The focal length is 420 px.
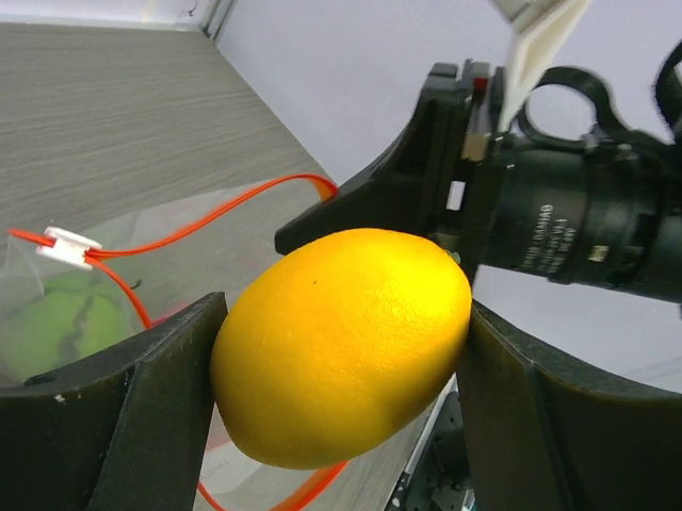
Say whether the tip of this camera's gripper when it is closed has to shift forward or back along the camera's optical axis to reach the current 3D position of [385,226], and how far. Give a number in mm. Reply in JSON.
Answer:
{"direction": "forward", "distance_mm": 49}

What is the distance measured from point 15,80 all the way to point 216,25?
16.43 inches

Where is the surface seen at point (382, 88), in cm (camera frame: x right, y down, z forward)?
(6.7, -27.7, 68.4)

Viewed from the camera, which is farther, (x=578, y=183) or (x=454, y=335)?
(x=578, y=183)

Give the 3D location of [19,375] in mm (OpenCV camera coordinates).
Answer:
(-244, 89, 313)

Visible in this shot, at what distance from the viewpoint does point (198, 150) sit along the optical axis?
0.567 metres

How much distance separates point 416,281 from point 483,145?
6.0 centimetres

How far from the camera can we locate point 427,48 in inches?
24.72

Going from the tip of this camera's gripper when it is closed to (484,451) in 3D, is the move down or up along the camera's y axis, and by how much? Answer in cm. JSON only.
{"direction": "down", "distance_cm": 3.4}

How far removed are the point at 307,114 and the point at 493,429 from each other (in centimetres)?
73.9

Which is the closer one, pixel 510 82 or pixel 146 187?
pixel 510 82

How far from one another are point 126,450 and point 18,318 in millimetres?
333

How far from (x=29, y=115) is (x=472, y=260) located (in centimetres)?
49.7

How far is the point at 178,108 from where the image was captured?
59.0 centimetres

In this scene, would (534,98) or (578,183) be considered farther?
(534,98)

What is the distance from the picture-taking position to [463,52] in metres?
0.608

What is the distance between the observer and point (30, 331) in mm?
329

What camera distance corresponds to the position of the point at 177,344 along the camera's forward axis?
0.335ft

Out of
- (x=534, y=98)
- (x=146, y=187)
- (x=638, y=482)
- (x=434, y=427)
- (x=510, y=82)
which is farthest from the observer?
(x=534, y=98)

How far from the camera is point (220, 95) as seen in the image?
668 millimetres

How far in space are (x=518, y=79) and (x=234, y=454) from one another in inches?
14.52

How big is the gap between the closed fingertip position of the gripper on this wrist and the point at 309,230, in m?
0.073

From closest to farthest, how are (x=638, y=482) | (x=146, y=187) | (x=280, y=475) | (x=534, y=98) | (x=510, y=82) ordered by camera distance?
(x=638, y=482)
(x=510, y=82)
(x=280, y=475)
(x=146, y=187)
(x=534, y=98)

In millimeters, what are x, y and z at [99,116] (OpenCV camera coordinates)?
(-290, -169, 497)

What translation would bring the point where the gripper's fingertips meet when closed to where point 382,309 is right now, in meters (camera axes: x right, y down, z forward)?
(0.012, -0.004, -0.044)

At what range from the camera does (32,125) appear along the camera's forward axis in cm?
43.6

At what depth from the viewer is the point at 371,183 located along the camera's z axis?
186 millimetres
